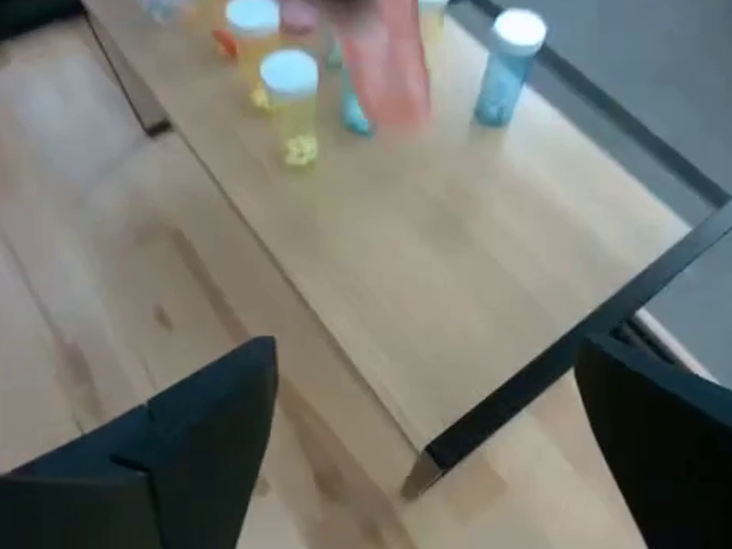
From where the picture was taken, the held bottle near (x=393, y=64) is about 20.7 centimetres away.
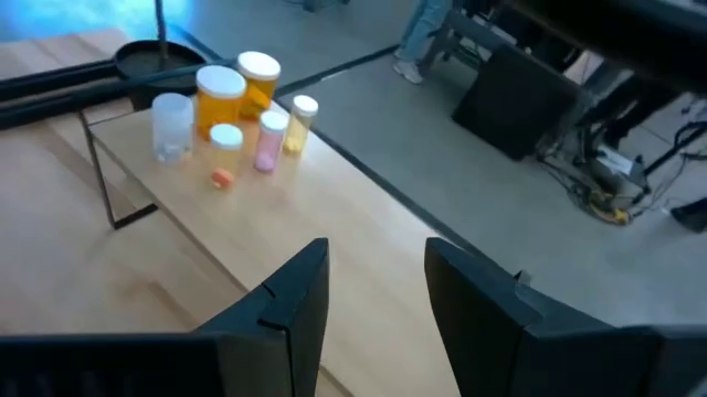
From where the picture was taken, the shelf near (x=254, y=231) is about 32.2 centimetres away.
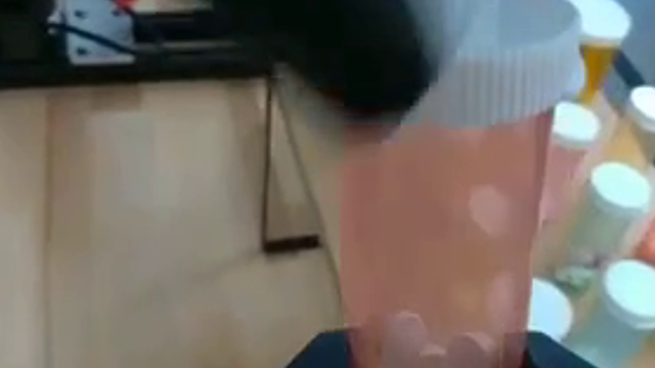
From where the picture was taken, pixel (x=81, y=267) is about 51.0 centimetres away.
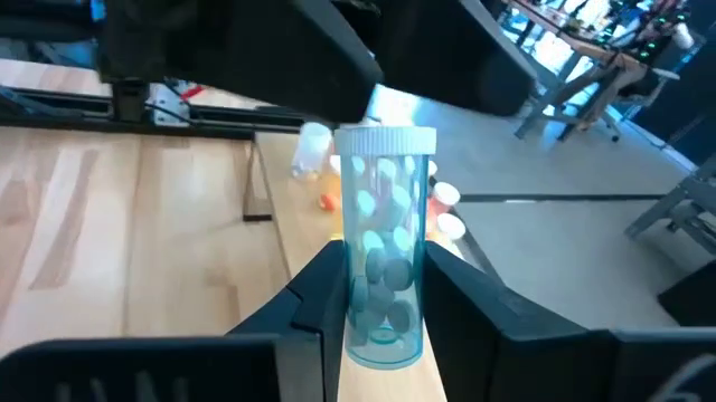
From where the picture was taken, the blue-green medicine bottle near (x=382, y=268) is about 9.1 centimetres away.
